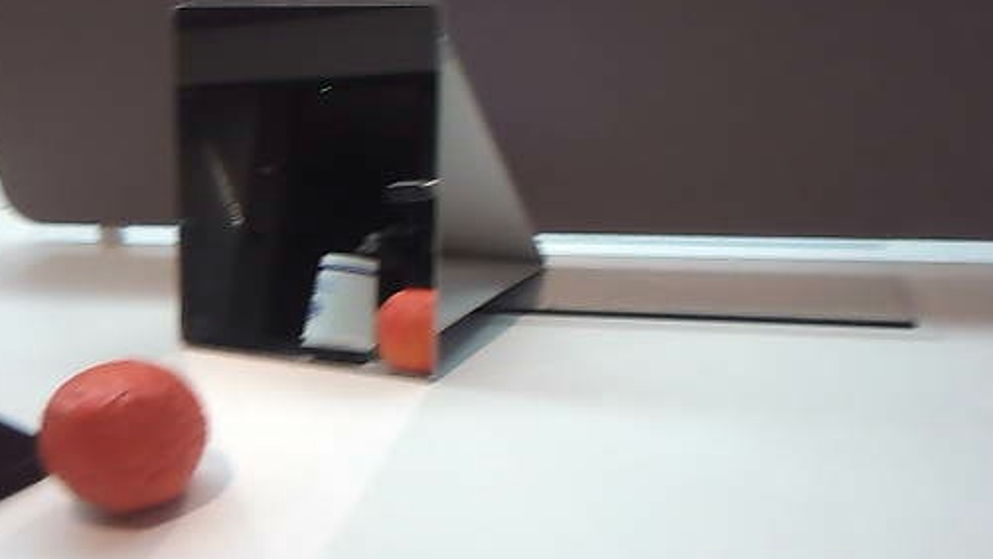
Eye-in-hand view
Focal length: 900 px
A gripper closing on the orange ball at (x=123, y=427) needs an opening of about 7.3 centimeters.
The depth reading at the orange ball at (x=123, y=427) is 41.3 centimeters.
